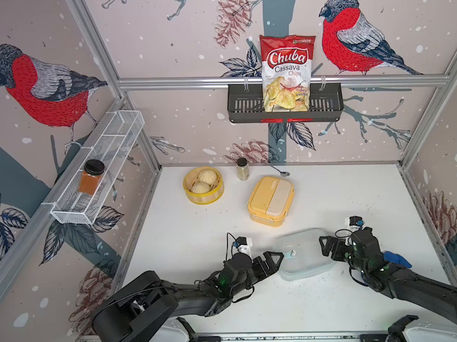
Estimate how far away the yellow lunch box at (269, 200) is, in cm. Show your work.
Endpoints: (249, 194), (289, 207)
Physical size ≈ 16.4 cm
Apparent size = √((289 − 249)² + (207 − 194)²) = 42 px
Focal length ≈ 260 px
Distance = focal length × physical size / apparent size = 260 × 16.4 / 42 = 101.5 cm
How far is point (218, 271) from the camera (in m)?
0.705
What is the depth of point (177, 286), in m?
0.540
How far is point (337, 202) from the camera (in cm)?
109.6
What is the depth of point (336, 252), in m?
0.792
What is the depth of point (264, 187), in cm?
104.3
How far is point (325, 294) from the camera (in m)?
0.856
